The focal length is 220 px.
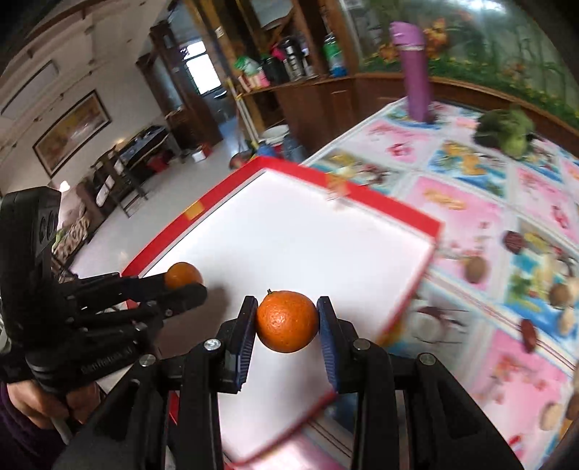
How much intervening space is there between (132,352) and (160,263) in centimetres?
18.6

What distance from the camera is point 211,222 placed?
274 mm

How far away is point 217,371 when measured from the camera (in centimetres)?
6.8

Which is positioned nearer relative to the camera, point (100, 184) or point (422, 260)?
point (422, 260)

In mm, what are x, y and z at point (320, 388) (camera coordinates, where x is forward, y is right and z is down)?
(125, 22, 97)

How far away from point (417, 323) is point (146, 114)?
207.68 inches

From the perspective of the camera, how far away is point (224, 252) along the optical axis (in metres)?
0.232

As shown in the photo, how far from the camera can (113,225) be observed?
2662 mm

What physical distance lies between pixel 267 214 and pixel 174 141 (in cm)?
365.8

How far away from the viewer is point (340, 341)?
0.266 feet

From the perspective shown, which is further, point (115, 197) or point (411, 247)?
point (115, 197)

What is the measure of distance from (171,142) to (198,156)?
66.4 cm

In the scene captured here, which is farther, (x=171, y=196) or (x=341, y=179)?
(x=171, y=196)

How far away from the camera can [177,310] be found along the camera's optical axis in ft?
0.442

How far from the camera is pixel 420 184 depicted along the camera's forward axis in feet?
0.761

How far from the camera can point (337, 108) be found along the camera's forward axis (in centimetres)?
122.1

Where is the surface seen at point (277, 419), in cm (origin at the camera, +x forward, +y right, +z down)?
(11.6, -0.6, 11.8)
